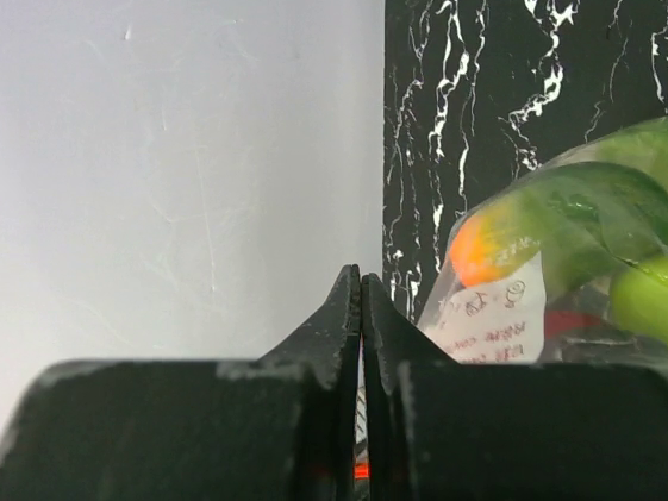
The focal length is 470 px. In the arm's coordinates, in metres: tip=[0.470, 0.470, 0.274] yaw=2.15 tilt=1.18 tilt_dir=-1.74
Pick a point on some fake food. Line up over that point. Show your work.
Fake food: at (600, 215)
Spot straight below the gripper: (601, 236)
Error right in the image ≈ -0.006 m
Error up in the image ≈ 0.007 m
Image right, in the arm's axes = (cos(yaw), sin(yaw)) = (cos(2.15), sin(2.15)) = (-0.547, 0.837)
Image up, in the arm's axes = (-sin(yaw), cos(yaw)) = (-0.837, -0.547)
Move = error right * image right + error up * image up = -0.006 * (-0.547, 0.837) + 0.007 * (-0.837, -0.547) = (-0.003, -0.009) m
New position = tip + move = (0.470, 0.470) + (-0.003, -0.009) = (0.467, 0.461) m
Length of the move = sqrt((-0.003)^2 + (-0.009)^2) = 0.009 m
Lined up before moving (within 0.02 m)? 0.009 < 0.02, so yes
